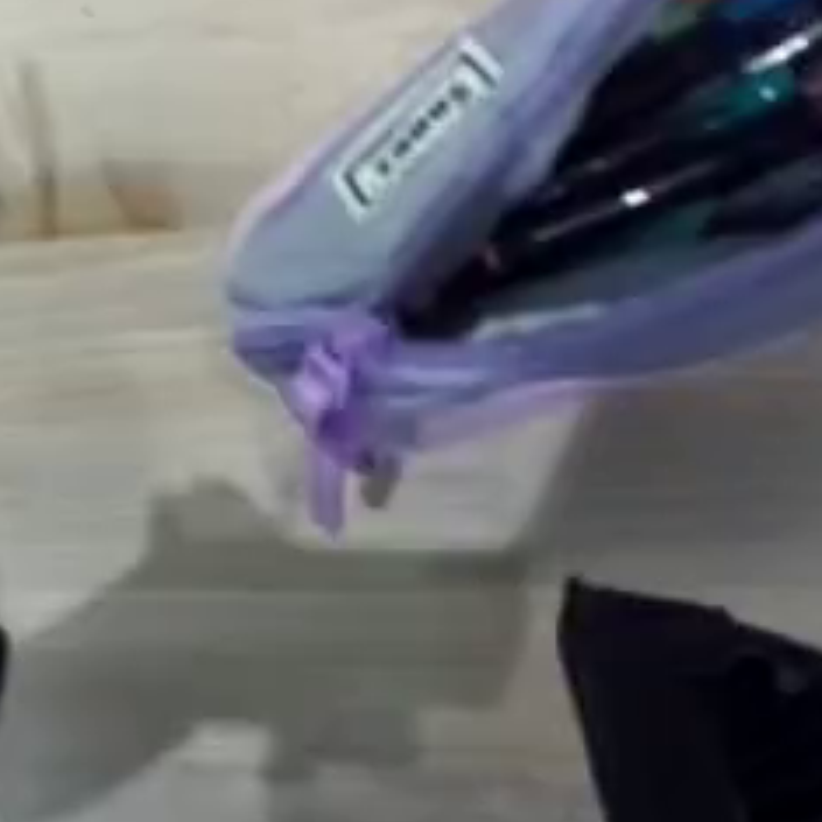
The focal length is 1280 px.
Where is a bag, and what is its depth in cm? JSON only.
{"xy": [376, 173], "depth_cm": 24.5}
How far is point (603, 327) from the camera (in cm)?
20.9
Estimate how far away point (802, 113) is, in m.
0.253
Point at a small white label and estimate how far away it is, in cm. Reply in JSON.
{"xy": [452, 92], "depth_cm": 24.0}
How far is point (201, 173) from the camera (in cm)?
32.0
